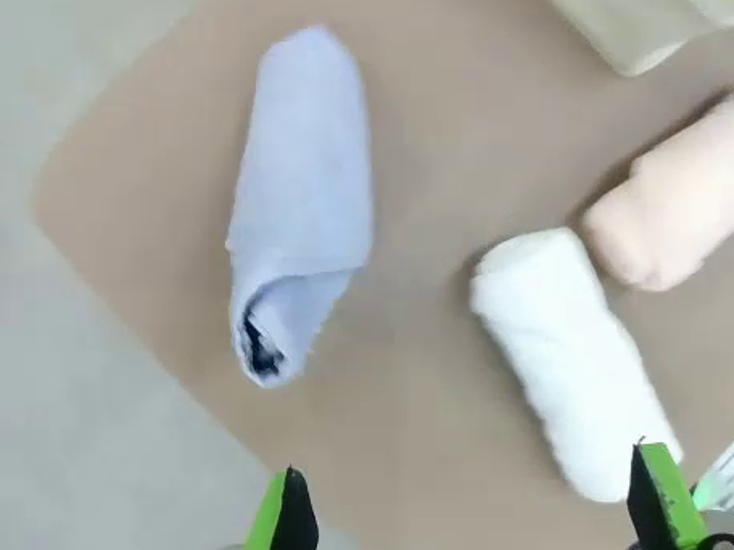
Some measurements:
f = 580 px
[INFO] the spot at (615, 7) distance from viewpoint (mm): 360
[INFO] range to the spot at (277, 205) (mm): 280
[INFO] depth to the spot at (49, 39) (mm): 1200
[INFO] Distance (the spot at (49, 39), the spot at (156, 103)) (mm): 1105
